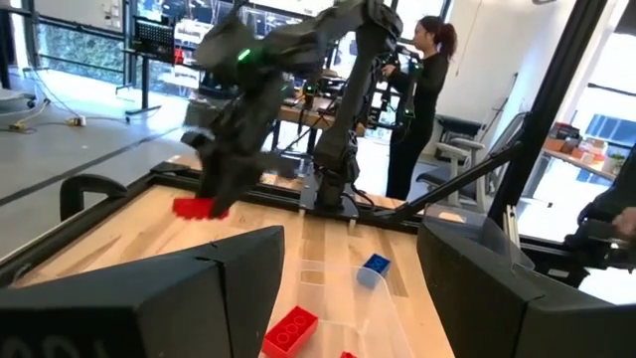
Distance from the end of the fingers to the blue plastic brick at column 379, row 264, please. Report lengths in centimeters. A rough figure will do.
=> Around 44cm, I'd say.
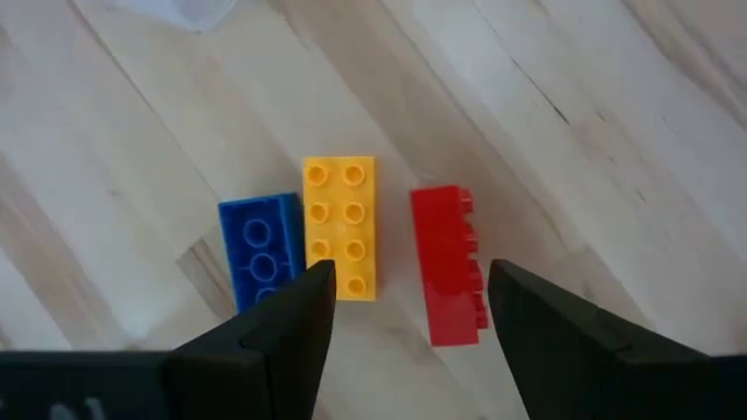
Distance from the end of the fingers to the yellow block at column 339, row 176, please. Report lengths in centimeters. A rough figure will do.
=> Around 7cm, I'd say.
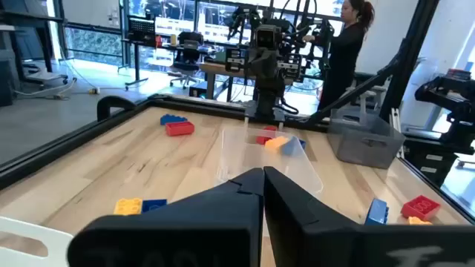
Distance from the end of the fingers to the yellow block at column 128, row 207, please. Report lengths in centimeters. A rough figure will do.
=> Around 26cm, I'd say.
